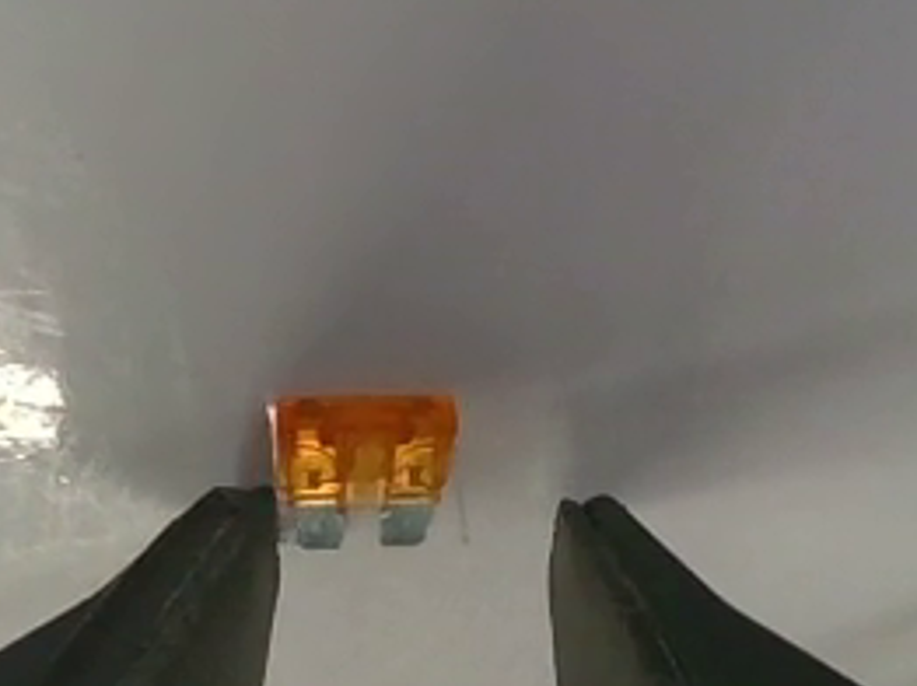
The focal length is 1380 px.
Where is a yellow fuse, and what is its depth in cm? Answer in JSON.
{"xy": [344, 449], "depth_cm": 14.5}
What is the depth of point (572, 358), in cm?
14.7
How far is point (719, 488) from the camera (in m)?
0.158
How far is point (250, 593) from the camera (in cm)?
13.5
